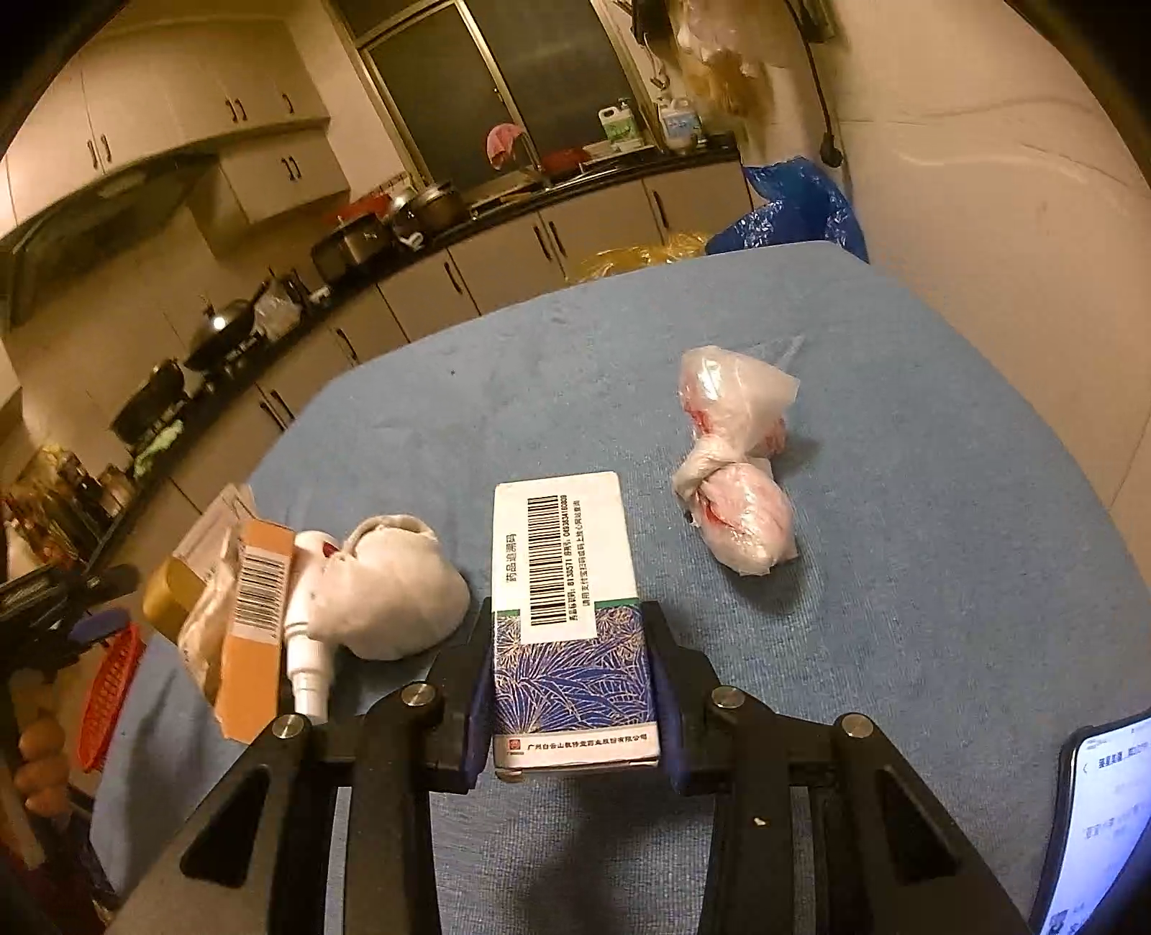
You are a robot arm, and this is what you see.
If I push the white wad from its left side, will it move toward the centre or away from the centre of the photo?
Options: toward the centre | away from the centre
toward the centre
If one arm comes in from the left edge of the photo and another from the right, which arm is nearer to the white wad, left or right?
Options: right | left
left
